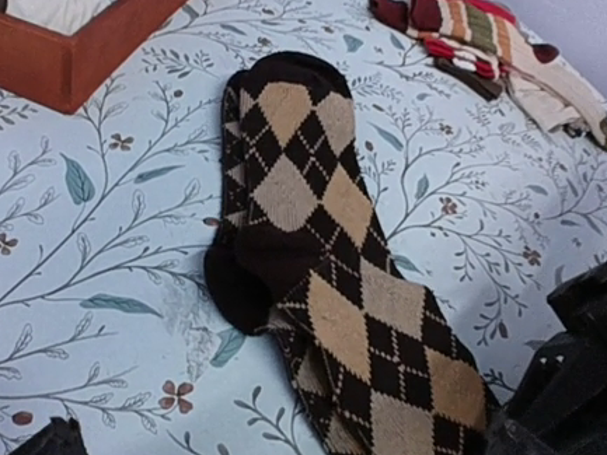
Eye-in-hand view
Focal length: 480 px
560 mm: is the point at column 94, row 81 farther than that from the camera?
no

Work out whether the point at column 603, row 297 or the point at column 51, row 188 is the more distant one.
point at column 51, row 188

Seen from the camera, which is farther off, the point at column 285, row 254 or the point at column 196, row 398?
point at column 285, row 254

Estimate depth: the point at column 223, row 69. In mm, please. Just the number.
313

Could you tell me how far apart the point at column 223, row 69 and the point at column 603, row 297 really are, in mm? Just the number.
268

Camera distance of the point at column 84, row 338, in mm? Just the number.
178

How far is the point at column 285, row 254 to the point at column 84, row 338, in mm? Just the number.
96

Using depth, how far is the point at column 51, row 188 from the point at column 196, row 398, in mm? Just the number.
124

